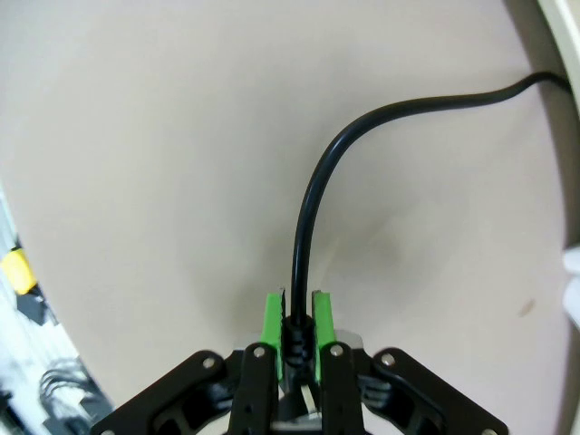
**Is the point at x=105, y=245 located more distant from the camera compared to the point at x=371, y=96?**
Yes

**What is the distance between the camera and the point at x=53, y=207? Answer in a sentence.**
It's about 19.7 centimeters away.

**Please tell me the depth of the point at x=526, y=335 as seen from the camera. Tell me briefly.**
Close to 20.4 centimeters.

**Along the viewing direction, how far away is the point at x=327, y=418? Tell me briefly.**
Roughly 7.3 centimeters from the viewpoint.

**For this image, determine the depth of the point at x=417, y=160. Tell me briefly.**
Close to 18.0 centimeters.

